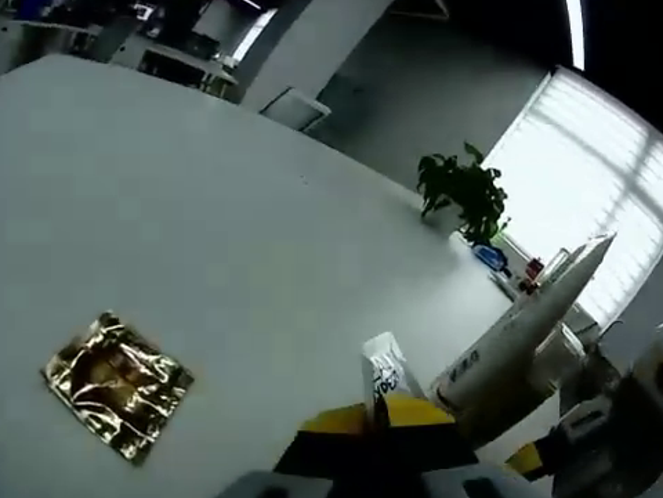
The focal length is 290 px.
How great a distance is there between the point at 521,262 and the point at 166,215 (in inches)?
95.78

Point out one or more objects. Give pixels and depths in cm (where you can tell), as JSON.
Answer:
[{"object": "potted plant", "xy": [466, 191], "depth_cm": 87.0}, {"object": "gold foil packet", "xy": [119, 383]}, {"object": "table", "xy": [195, 209], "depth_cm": 25.9}, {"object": "white tube", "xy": [513, 336], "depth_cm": 14.4}]

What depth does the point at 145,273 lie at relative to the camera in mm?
166

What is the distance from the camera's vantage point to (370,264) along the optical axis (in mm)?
387

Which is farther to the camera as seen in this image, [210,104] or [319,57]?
[319,57]

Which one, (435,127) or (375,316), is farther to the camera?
(435,127)

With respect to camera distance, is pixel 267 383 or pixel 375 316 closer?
pixel 267 383

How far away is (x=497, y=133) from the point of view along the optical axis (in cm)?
213.5

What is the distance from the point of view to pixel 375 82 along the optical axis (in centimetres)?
289.7

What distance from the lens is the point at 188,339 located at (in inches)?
5.86

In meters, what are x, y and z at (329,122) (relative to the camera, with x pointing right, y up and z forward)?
(-0.055, 1.494, 3.235)

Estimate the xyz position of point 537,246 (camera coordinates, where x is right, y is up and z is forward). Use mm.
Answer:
(1670, 37, 1948)

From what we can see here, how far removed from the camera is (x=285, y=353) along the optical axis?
0.18 meters

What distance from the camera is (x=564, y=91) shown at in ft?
5.69

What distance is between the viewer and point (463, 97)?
2312mm

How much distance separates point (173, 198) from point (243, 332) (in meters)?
0.16

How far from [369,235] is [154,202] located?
347 millimetres

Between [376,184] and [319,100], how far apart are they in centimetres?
286.0
